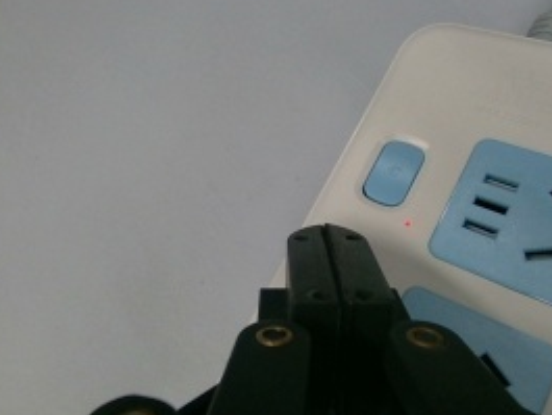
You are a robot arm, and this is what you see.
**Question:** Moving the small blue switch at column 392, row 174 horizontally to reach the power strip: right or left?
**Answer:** Right

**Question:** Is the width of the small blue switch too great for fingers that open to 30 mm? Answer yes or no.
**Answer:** No

